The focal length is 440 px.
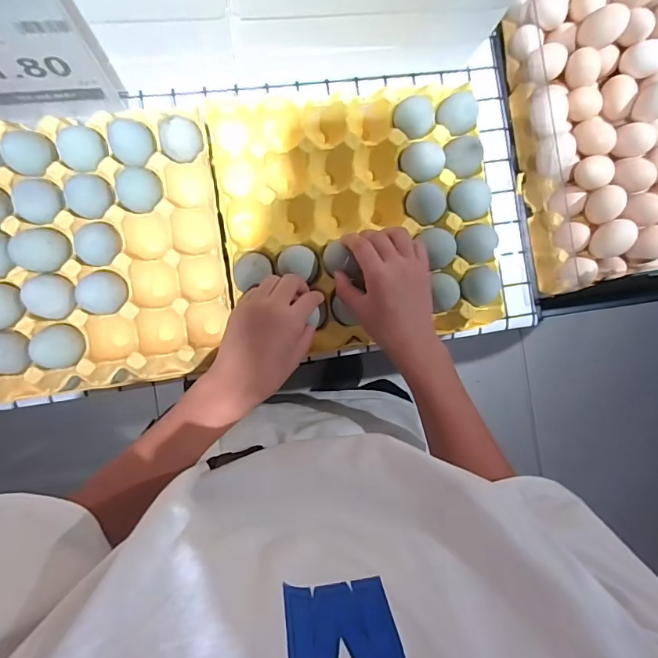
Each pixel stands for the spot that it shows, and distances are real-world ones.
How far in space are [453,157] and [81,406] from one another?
1.220 meters

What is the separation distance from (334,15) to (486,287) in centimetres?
32.2

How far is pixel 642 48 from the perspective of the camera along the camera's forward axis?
1.827 ft

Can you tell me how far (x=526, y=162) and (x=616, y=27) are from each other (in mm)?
174

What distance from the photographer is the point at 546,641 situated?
0.193 metres

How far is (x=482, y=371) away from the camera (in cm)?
152.2

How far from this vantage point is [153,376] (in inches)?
18.93

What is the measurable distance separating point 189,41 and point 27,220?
0.251 meters

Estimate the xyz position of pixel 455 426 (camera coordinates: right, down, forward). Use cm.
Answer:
(11.6, 8.9, 40.6)

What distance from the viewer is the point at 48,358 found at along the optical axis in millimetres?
430

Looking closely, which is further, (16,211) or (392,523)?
(16,211)

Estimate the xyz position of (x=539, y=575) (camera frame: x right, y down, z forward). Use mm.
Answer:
(104, 121, 218)

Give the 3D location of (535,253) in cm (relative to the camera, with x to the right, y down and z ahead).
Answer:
(28.0, -10.3, 60.1)

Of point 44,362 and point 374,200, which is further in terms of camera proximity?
point 374,200

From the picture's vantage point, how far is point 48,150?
0.449 meters

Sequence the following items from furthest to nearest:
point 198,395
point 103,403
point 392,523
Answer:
point 103,403 > point 198,395 > point 392,523

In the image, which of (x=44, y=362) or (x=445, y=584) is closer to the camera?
(x=445, y=584)

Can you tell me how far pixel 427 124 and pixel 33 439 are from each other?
133.2cm

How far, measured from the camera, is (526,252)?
590 millimetres

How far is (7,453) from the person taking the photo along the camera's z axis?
1246mm

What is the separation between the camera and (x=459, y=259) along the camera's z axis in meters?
0.486

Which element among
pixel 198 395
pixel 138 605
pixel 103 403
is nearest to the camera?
pixel 138 605

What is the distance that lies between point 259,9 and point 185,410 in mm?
383
